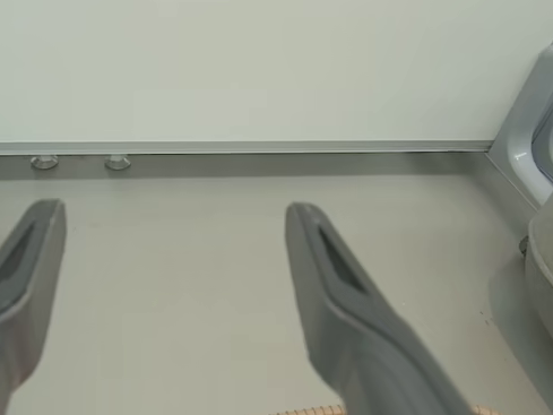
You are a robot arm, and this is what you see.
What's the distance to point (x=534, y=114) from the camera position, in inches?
32.7 inches

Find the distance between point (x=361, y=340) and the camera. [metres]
0.081 metres

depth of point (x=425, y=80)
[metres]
0.761 metres

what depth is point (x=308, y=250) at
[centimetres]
9.6 centimetres

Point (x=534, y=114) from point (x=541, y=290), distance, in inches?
11.6 inches

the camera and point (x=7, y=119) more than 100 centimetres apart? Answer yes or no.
no

